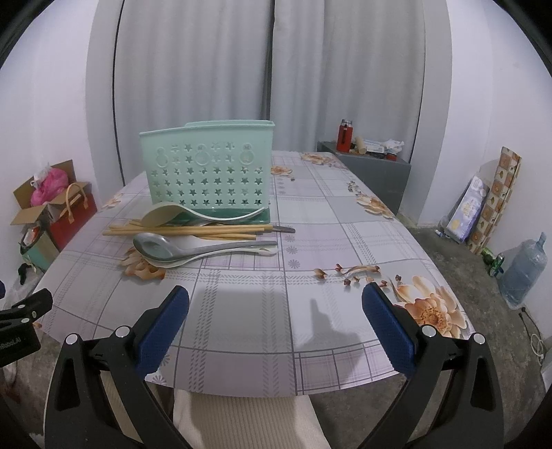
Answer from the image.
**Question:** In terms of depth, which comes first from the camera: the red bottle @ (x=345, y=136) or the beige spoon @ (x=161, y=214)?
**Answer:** the beige spoon

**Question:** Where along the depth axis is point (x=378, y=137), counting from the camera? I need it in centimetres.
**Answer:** 128.6 cm

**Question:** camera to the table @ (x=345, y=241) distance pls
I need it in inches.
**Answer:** 11.2 in

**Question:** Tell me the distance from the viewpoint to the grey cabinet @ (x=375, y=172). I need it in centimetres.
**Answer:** 112.2 cm

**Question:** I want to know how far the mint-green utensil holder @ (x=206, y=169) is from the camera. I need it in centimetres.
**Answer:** 26.3 cm

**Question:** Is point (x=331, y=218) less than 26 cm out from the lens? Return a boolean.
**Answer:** false

